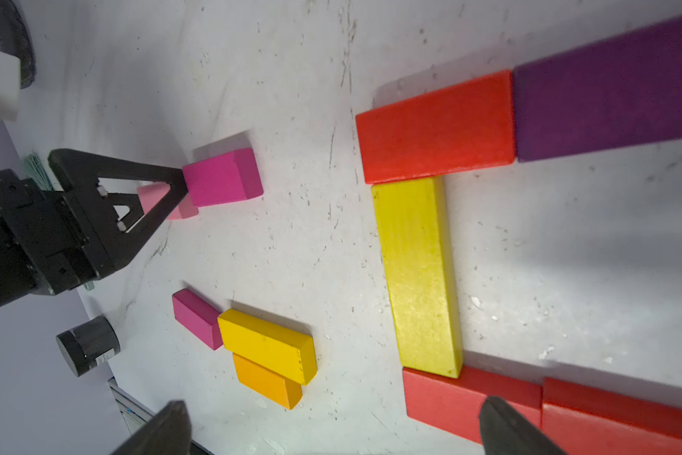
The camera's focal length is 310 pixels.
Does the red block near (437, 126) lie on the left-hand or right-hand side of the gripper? Relative to my fingers, the red block near (437, 126) is on my right.
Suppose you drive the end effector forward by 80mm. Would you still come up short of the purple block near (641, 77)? no
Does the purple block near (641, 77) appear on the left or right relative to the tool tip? The side of the gripper that the purple block near (641, 77) is on is the right.
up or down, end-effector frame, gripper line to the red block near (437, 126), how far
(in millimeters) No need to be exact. According to the wrist camera, the red block near (437, 126) sits relative to the claw's center line at 73mm up.
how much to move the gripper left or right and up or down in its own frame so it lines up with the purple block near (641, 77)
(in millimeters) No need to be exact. The sideways and vertical offset from the gripper's axis to the purple block near (641, 77) is 84mm right and 88mm up.
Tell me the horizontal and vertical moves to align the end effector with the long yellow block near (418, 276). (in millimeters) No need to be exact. The planar move that aligns the end effector with the long yellow block near (418, 276) is 38mm right and 13mm up.
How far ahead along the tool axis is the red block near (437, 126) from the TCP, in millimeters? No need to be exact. Only counting the approach direction, the red block near (437, 126) is forward of the fingertip plane by 59mm.
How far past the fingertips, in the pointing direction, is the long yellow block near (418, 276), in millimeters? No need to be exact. Measured along the approach axis, the fingertips are short of the long yellow block near (418, 276) by 56mm.
